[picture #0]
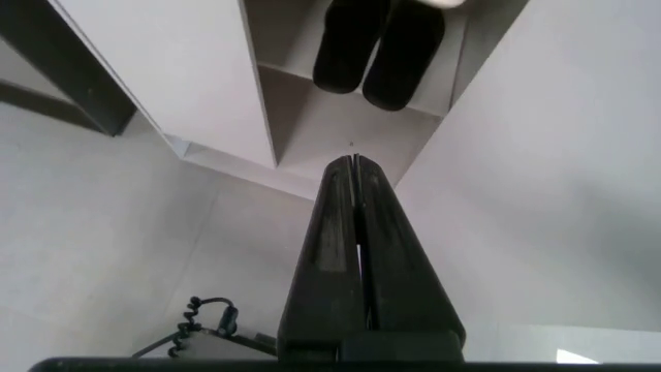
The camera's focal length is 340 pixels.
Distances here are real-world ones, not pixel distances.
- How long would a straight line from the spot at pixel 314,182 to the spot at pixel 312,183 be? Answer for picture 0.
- 0.6 cm
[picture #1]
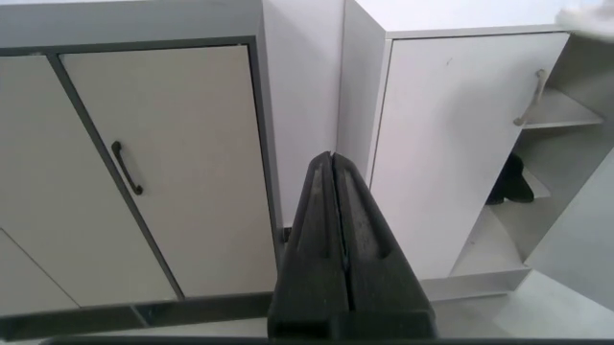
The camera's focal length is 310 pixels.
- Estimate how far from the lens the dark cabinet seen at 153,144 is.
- 48.2 cm
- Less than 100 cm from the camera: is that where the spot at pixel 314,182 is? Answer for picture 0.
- yes
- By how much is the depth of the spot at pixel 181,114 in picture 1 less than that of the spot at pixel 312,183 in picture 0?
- 29.0 cm
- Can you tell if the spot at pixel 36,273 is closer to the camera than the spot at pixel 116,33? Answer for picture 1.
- no
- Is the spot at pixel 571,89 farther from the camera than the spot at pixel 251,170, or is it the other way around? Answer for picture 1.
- the spot at pixel 571,89
